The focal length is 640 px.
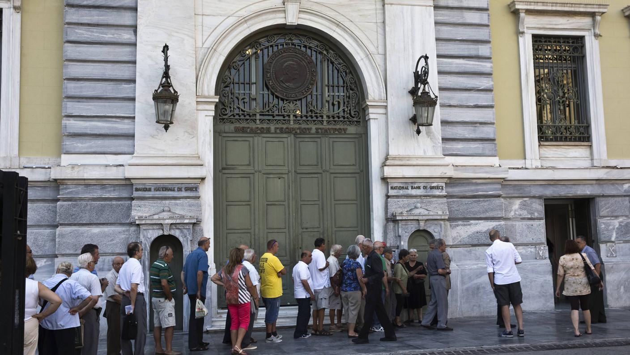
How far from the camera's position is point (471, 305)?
44.8ft

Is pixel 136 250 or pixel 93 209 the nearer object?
pixel 136 250

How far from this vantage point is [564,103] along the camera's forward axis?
15.6m

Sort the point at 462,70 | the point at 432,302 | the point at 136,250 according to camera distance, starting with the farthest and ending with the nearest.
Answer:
the point at 462,70 > the point at 432,302 > the point at 136,250

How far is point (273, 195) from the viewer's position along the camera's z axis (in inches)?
542

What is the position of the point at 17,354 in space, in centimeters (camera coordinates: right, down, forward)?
(-258, 153, 556)

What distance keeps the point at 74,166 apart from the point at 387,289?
6482mm

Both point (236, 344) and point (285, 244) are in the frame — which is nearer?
point (236, 344)

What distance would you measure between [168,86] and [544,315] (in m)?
9.16

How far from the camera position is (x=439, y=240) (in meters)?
12.3

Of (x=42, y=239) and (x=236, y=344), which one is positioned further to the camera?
(x=42, y=239)

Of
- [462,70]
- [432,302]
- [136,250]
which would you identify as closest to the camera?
[136,250]

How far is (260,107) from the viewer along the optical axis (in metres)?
13.9

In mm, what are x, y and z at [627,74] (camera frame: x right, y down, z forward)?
(7699, -2526, 15773)

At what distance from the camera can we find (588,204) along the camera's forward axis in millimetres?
15477

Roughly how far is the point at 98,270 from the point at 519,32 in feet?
35.5

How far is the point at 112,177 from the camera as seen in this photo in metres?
12.6

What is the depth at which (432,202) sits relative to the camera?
1380 cm

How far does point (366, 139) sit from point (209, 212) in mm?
3864

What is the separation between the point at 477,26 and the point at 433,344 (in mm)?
7785

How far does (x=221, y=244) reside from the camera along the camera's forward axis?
43.8 feet

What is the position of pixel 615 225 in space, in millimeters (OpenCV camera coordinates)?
(7120, 1128, 15172)

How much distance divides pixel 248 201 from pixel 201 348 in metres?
3.90
